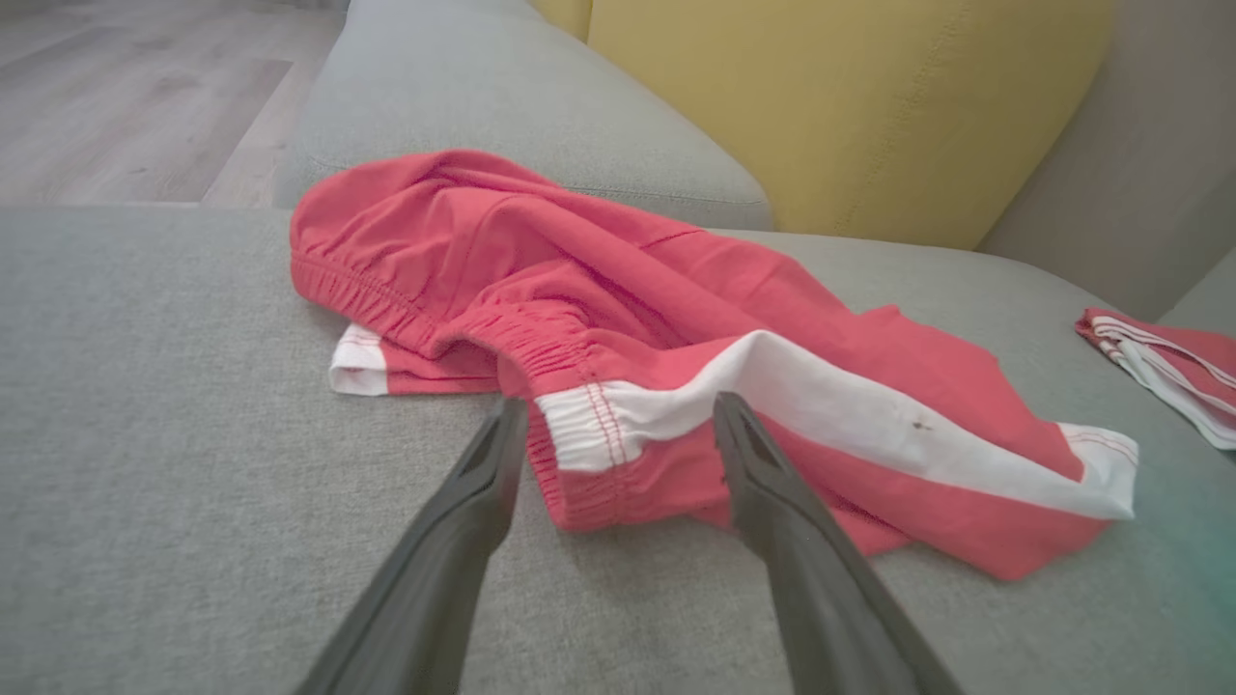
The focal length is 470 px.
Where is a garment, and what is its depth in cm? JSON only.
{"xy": [525, 291], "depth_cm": 16.6}
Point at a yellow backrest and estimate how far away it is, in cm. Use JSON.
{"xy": [885, 104], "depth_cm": 51.3}
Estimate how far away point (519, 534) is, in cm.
14.0
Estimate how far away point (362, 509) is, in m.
0.136
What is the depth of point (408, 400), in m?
0.168
